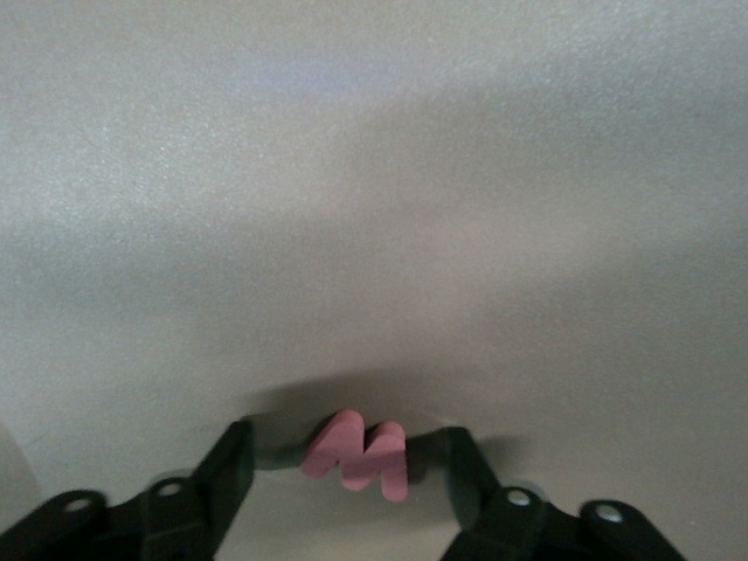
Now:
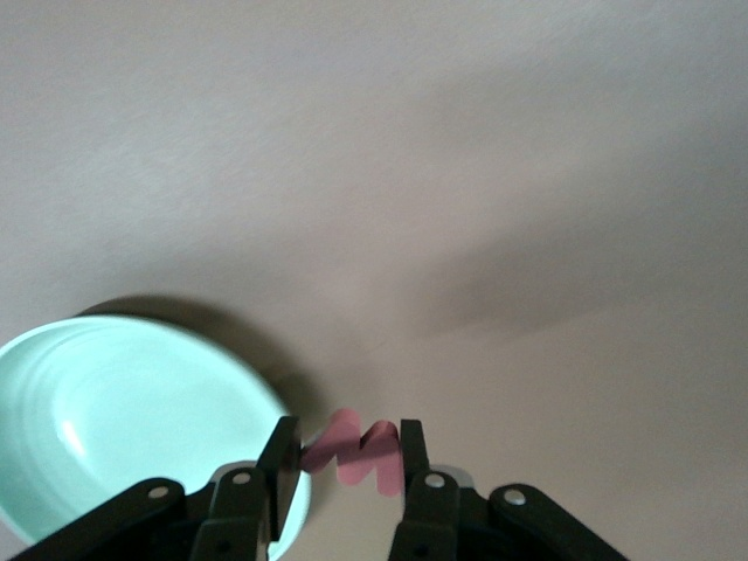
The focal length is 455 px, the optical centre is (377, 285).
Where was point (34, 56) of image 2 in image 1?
out of view
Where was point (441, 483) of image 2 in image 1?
on the gripper
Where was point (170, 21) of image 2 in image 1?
out of view
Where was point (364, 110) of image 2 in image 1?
out of view
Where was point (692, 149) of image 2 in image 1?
[507, 186]
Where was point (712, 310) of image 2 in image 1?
[547, 457]
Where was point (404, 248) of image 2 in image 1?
[46, 300]
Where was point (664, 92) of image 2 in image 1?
[454, 81]
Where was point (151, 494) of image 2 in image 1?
on the gripper
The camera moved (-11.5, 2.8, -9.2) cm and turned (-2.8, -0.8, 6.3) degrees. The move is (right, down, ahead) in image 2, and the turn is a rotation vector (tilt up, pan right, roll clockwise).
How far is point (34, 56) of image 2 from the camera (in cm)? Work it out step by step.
Match in image 1: out of view, so can't triangulate
Depth ~ 21.3 cm
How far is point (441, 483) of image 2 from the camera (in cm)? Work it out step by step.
Match in image 1: it moves with the camera, so can't triangulate
Depth ~ 11.5 cm
